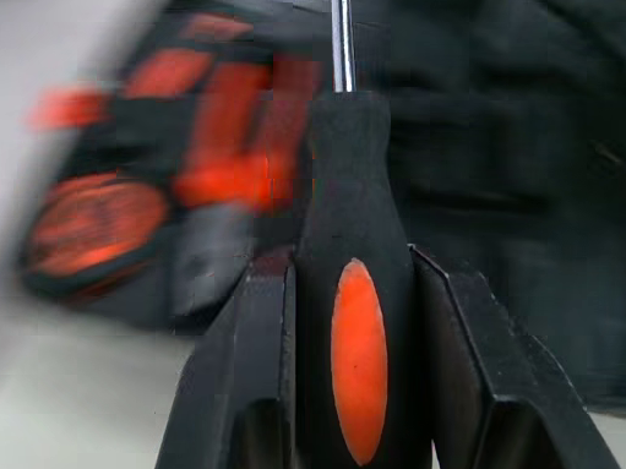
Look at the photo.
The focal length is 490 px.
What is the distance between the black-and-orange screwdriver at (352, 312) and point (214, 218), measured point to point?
0.137 m

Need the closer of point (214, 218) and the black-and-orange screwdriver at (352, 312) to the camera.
the black-and-orange screwdriver at (352, 312)

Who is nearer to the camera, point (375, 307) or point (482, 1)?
point (375, 307)

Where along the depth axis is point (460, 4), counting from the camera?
0.243 m

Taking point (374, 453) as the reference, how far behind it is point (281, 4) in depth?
0.199 m

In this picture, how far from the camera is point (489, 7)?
0.237 m

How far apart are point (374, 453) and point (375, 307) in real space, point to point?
0.021 m

